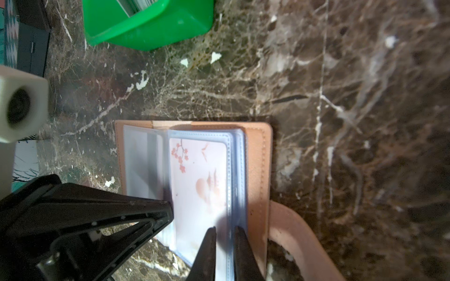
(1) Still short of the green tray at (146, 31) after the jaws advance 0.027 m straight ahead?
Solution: yes
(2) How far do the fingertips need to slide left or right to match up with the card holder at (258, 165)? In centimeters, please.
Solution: 2.1 cm right
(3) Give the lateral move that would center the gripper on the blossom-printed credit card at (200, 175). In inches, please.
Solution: 0.5 in left
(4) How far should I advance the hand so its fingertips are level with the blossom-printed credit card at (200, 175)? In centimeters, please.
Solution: 2.2 cm
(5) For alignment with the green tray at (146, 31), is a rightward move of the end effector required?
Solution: no
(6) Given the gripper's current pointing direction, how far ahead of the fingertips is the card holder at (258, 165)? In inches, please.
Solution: 0.5 in
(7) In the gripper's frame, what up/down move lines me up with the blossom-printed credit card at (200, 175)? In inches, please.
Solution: 1.0 in up
